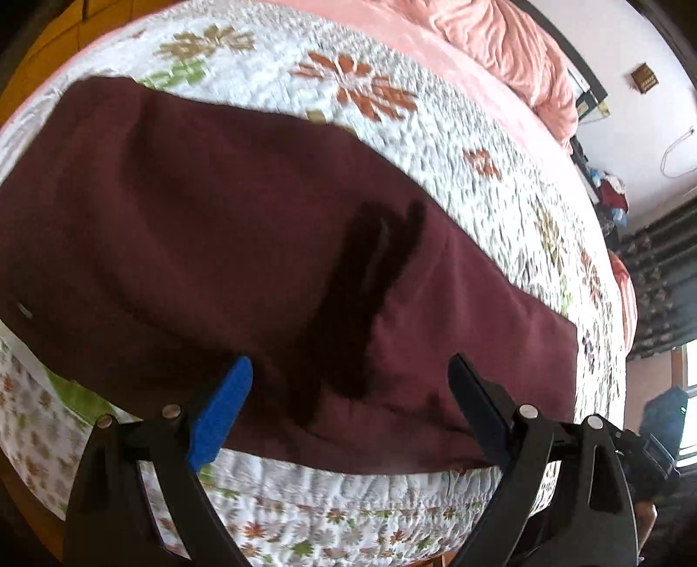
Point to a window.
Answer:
(690,414)

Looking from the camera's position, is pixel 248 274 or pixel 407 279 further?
pixel 407 279

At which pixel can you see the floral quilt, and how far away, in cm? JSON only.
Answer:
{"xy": [435, 131], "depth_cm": 28.8}

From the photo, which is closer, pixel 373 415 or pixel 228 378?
pixel 228 378

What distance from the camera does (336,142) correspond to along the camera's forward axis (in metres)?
0.171

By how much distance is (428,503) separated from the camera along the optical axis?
0.471ft

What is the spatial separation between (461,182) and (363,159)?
0.151 m

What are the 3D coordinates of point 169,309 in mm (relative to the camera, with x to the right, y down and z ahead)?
(-89, 11, 109)

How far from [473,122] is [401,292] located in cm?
39.3

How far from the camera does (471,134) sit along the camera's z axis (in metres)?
0.330

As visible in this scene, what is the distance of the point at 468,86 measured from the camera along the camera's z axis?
1.546ft

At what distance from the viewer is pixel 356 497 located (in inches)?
5.08

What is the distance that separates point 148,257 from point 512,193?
16.62 inches

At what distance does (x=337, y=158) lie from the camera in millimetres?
167

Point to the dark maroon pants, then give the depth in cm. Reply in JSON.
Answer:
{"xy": [226, 244], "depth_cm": 12.9}

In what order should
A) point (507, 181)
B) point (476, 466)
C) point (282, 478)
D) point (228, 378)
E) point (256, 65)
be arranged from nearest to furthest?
point (228, 378) → point (282, 478) → point (476, 466) → point (256, 65) → point (507, 181)

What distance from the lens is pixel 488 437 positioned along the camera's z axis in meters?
0.069

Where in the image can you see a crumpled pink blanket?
(501, 48)

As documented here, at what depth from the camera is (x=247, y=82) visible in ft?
0.619

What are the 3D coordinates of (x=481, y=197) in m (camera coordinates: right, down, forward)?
(0.155, -0.106, 0.278)

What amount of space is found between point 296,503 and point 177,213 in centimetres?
17.8
